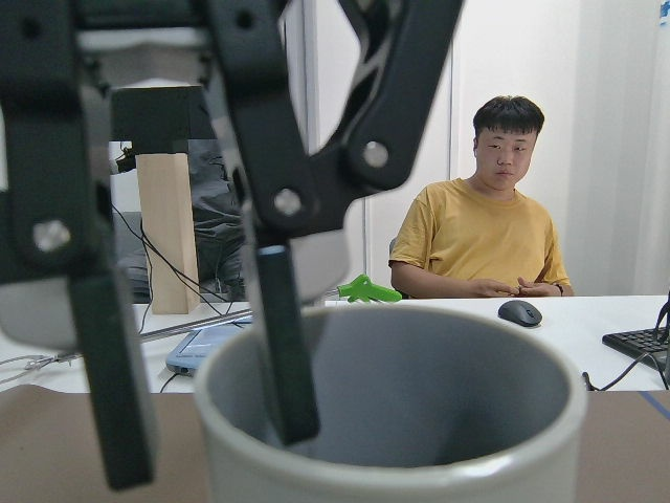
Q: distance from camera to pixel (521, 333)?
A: 127 mm
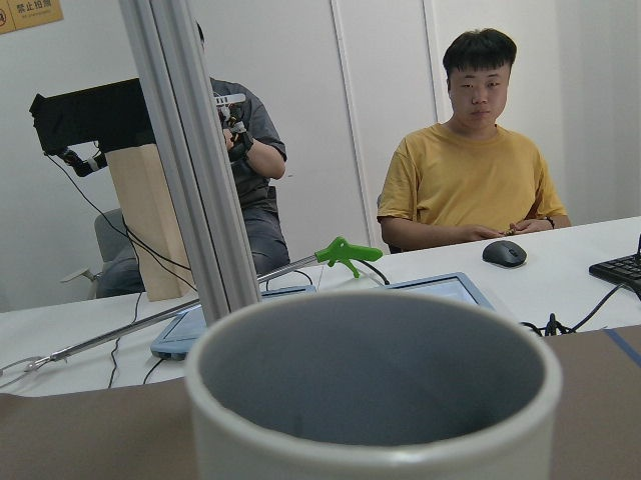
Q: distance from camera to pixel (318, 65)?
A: 2254 mm
